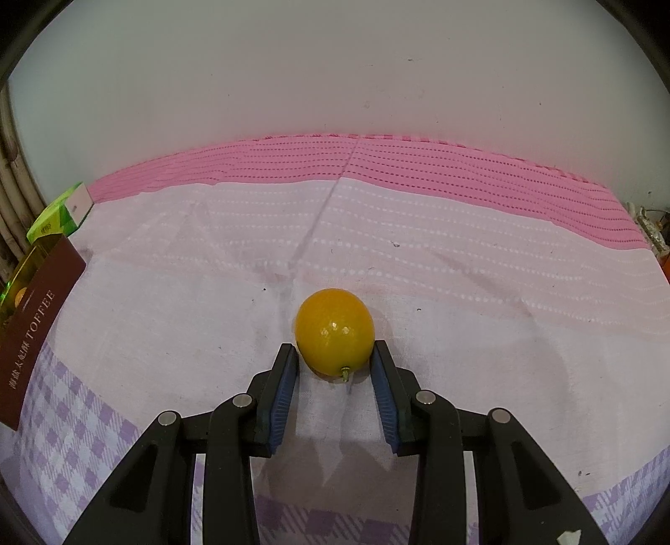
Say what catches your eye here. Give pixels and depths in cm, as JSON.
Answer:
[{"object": "tablecloth", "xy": [461, 293], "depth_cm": 14.1}, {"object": "yellow fruit", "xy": [335, 337], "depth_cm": 10.2}]

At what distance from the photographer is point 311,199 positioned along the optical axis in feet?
0.69

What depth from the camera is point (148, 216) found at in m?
0.23

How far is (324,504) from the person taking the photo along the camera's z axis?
3.06 inches

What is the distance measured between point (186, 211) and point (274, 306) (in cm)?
16.5

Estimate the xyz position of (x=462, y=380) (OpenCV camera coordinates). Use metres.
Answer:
(0.062, 0.047, 0.109)

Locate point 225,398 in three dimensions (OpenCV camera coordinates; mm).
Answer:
(-54, 56, 110)

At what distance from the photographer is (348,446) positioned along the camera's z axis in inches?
3.70

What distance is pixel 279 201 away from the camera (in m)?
0.21

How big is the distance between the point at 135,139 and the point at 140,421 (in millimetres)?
540

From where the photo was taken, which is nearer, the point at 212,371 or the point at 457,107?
the point at 212,371

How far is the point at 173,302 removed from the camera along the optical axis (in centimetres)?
15.0

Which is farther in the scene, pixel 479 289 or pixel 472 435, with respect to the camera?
pixel 479 289

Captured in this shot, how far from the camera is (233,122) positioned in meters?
0.33

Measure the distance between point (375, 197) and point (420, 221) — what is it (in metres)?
0.04

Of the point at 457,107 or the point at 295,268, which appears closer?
the point at 295,268

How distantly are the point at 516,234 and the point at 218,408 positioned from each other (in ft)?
0.76

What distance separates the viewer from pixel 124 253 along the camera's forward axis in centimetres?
19.3
